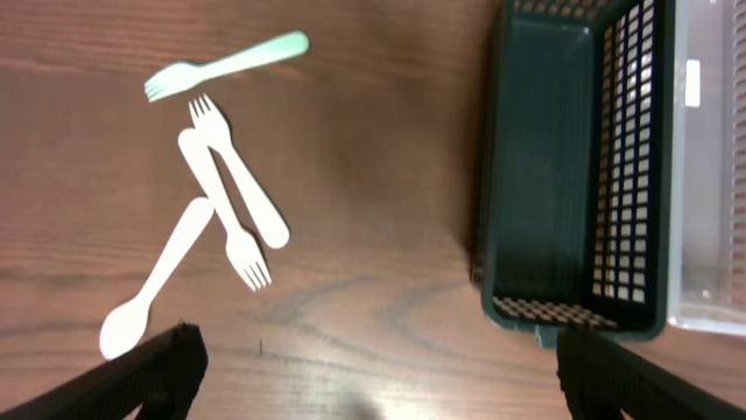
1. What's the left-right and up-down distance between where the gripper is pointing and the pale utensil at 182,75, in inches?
7.2 in to the left, 1.2 in up.
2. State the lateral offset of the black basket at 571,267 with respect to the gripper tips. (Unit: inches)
7.0 in to the right.
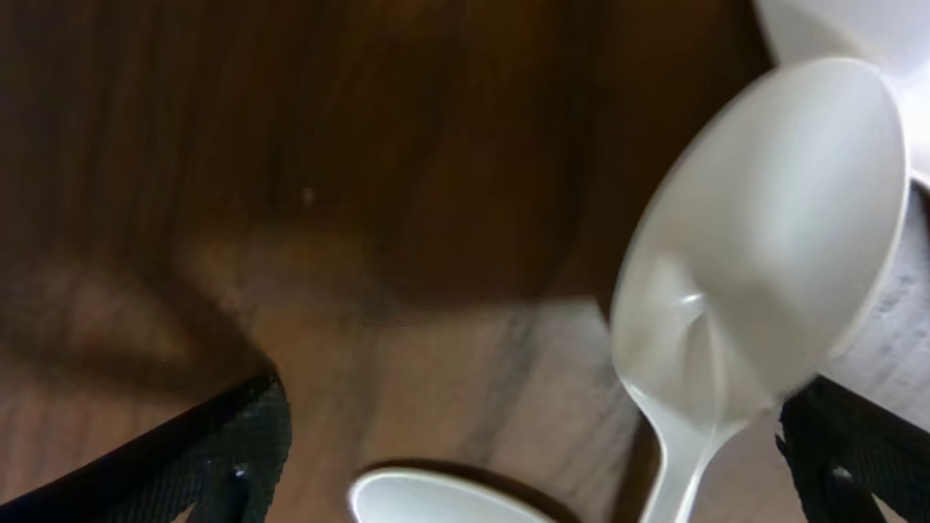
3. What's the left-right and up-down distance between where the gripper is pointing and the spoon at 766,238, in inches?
1.4 in to the right, 1.4 in up.
